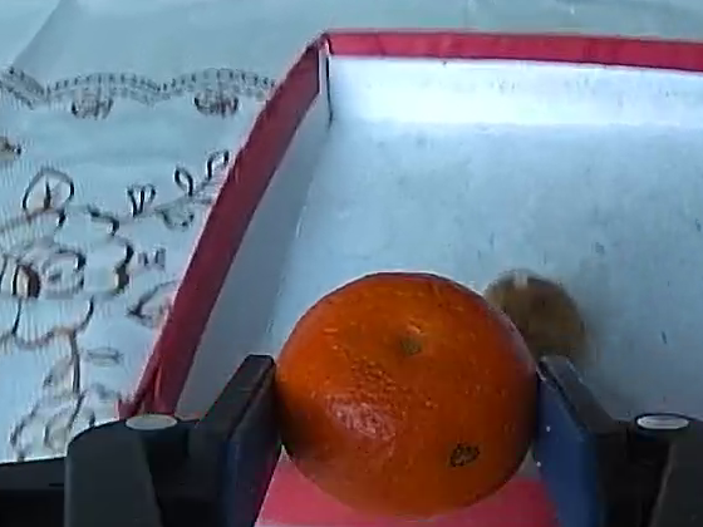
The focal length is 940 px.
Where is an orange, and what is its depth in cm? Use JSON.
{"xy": [404, 384], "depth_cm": 13.5}
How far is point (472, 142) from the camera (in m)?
0.336
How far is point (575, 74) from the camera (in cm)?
33.8
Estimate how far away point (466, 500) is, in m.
0.138
